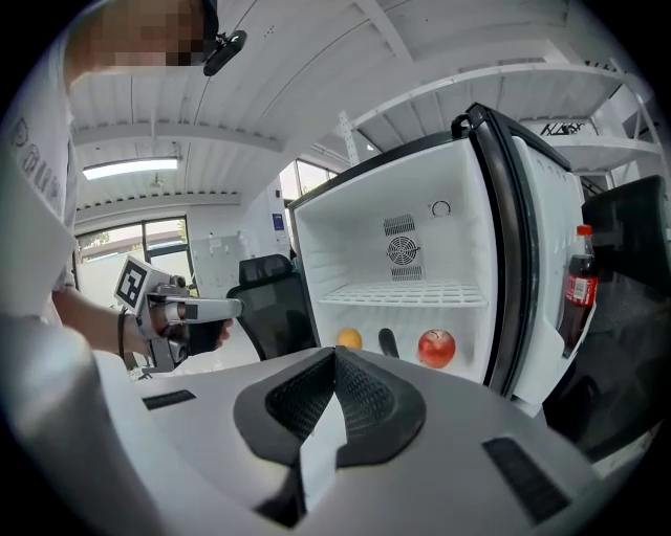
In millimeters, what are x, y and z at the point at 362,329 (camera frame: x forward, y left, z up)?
(531, -90, -215)

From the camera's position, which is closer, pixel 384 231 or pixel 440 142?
pixel 440 142

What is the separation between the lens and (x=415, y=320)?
0.444m

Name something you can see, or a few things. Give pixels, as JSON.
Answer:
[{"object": "cola bottle", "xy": [579, 282]}]

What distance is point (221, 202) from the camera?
113.24 inches

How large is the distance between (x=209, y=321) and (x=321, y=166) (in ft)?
20.058

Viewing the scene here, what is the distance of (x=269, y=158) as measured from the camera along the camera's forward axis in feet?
7.102

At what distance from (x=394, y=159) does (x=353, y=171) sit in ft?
0.251

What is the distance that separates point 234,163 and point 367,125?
8.080ft

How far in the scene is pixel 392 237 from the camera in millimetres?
446

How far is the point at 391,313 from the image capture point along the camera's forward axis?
0.492 m

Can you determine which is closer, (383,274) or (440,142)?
(440,142)

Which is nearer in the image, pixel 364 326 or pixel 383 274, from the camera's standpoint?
pixel 383 274

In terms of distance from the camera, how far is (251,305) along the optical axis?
0.826 metres

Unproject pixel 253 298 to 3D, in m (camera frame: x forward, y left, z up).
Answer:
(0.846, 0.480, -0.179)

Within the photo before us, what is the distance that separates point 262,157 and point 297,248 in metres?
2.719

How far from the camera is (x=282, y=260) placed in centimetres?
104.5

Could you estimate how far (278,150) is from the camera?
192.0 centimetres
